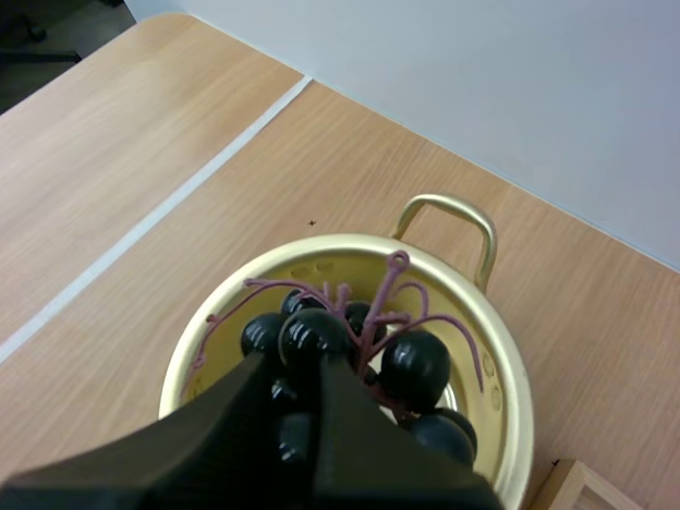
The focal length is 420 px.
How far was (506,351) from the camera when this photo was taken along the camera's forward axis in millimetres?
185

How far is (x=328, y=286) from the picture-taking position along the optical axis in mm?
230

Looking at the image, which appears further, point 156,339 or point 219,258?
point 219,258

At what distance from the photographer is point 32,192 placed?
35.6 cm

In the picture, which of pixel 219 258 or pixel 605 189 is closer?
pixel 605 189

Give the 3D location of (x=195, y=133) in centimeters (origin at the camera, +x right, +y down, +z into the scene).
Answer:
(-12.6, -10.6, 36.8)

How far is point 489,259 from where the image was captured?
204 millimetres

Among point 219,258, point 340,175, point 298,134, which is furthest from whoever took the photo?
point 298,134

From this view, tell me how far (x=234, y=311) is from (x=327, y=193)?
0.462ft

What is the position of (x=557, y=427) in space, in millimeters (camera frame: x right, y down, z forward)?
(122, 97, 234)

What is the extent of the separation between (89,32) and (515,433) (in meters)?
2.09

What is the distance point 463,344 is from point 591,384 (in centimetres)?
10.6

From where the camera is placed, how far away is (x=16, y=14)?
5.843 feet

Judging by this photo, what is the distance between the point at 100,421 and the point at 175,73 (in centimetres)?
31.6

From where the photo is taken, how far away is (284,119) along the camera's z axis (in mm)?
365

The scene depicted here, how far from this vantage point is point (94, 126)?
0.39 meters

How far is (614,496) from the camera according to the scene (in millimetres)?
197

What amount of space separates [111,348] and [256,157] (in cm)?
17.9

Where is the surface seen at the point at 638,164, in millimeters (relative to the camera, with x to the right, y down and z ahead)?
(166, -51, 232)

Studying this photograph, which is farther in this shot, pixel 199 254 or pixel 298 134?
pixel 298 134

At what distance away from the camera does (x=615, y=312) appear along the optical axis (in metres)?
0.26

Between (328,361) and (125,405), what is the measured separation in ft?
0.68

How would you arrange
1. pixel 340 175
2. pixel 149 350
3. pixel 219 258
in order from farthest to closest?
pixel 340 175
pixel 219 258
pixel 149 350
